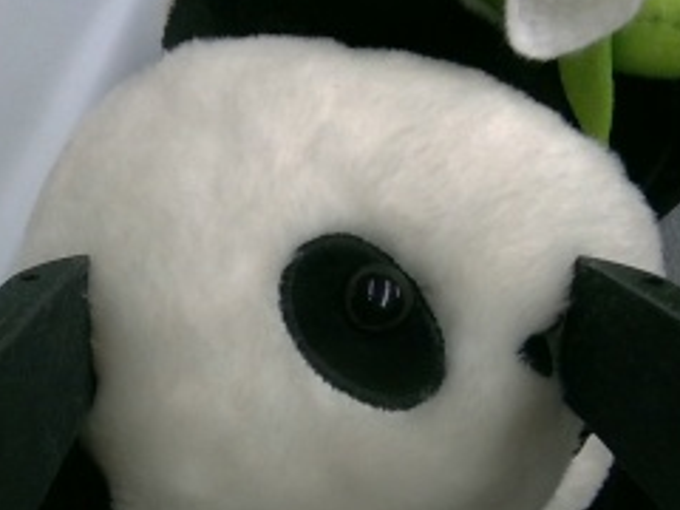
The point at (480, 443) has a depth from the camera of 9.4 cm.
The point at (100, 488) has a depth from the camera of 10.2 cm.
The point at (463, 330) has a depth from the camera of 9.1 cm.
The point at (29, 349) has a depth from the camera of 7.1 cm.
The point at (361, 341) has a depth from the camera of 9.3 cm.
The point at (9, 100) has a depth from the camera of 20.2 cm.
The range from the camera to the point at (151, 480) is 9.9 cm.
